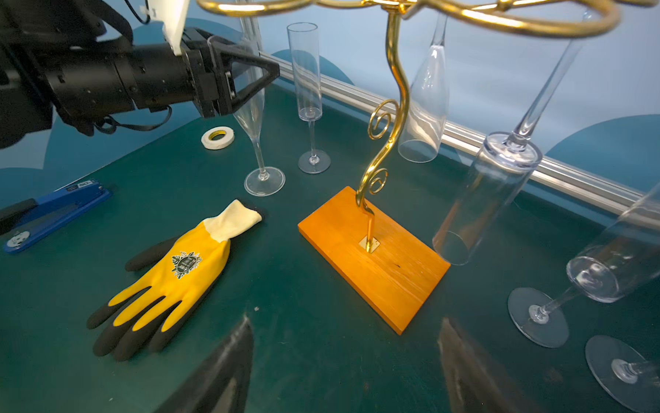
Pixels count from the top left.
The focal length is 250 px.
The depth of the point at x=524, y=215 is 44 centimeters.
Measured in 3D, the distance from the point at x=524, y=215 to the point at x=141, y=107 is 59 centimeters.
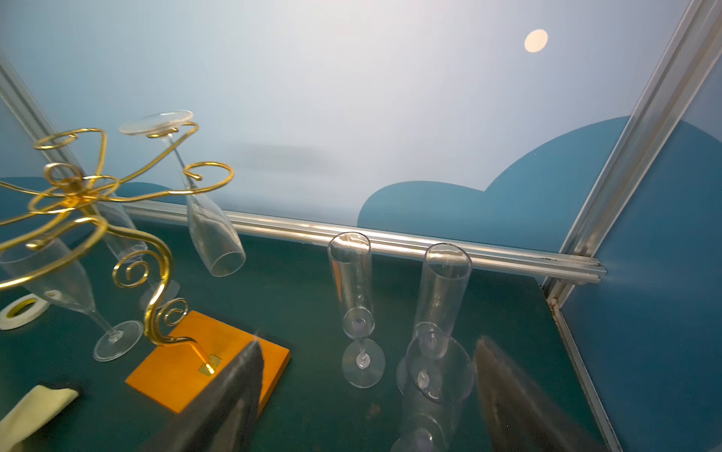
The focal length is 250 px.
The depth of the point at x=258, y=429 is 35 centimeters.
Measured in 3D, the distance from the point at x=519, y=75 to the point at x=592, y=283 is 35 centimeters.
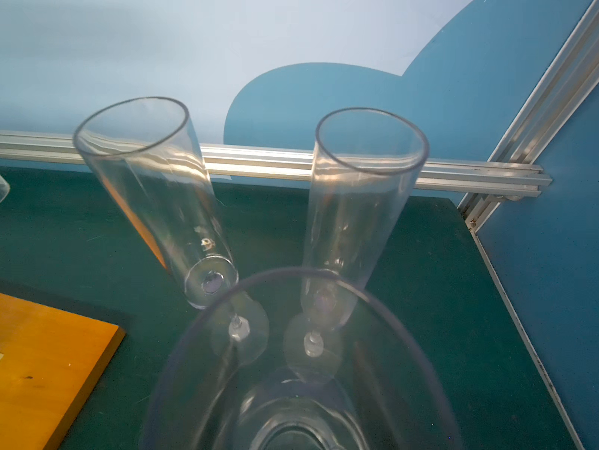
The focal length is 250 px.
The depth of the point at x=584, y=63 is 26 centimeters.
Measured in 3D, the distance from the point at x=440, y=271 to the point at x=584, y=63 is 25 centimeters.
